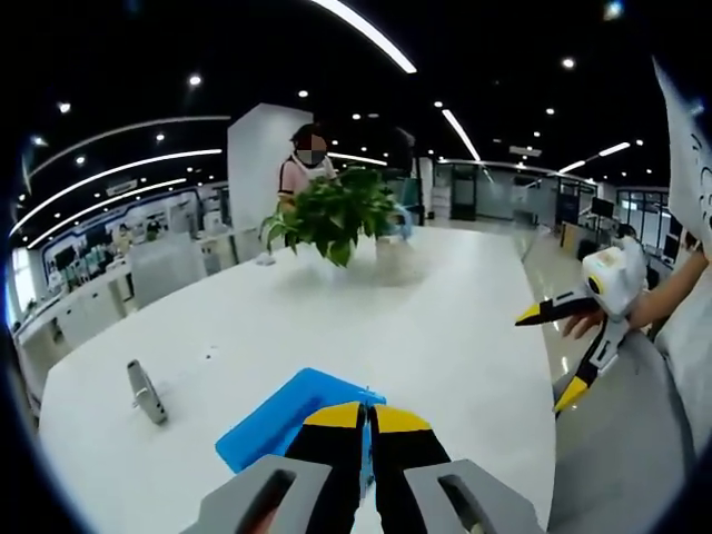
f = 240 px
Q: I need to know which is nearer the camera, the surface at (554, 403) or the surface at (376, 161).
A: The surface at (554, 403).
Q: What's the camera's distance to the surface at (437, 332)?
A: About 445mm.
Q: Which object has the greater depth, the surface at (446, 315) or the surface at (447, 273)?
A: The surface at (447, 273).
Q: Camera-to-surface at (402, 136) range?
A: About 1710mm.
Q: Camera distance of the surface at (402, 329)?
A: About 463mm.
